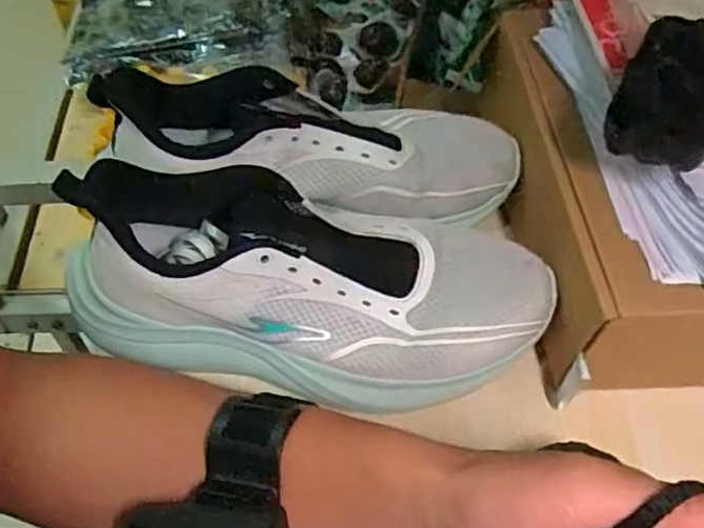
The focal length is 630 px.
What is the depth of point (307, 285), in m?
0.309
